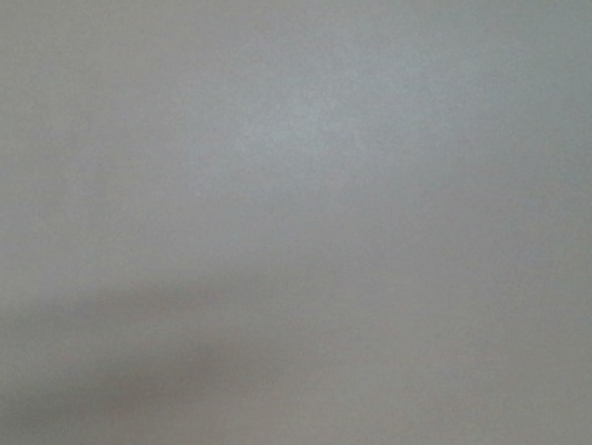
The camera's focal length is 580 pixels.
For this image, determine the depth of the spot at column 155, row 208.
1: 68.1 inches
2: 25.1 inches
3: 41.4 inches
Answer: 2
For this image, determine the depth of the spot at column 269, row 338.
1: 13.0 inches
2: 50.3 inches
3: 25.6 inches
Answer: 3
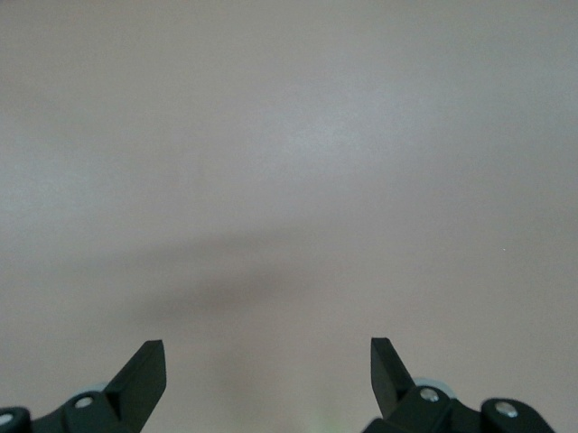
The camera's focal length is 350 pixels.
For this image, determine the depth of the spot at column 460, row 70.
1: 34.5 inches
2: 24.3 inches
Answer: 2
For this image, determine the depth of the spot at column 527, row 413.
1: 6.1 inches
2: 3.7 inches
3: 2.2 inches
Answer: 2
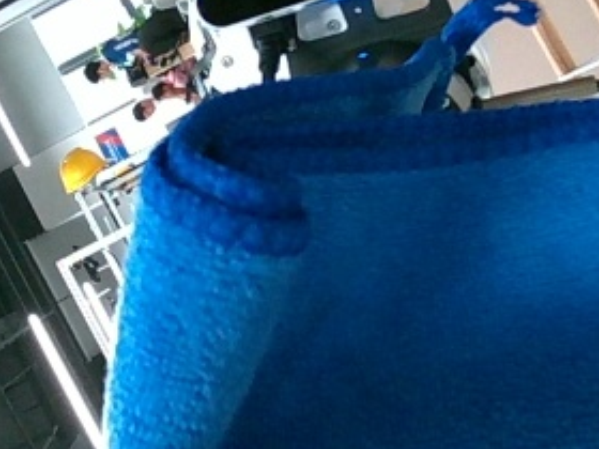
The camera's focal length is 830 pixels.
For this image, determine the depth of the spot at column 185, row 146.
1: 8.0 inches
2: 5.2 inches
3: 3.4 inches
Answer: 2
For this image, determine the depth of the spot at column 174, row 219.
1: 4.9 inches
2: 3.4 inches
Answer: 1
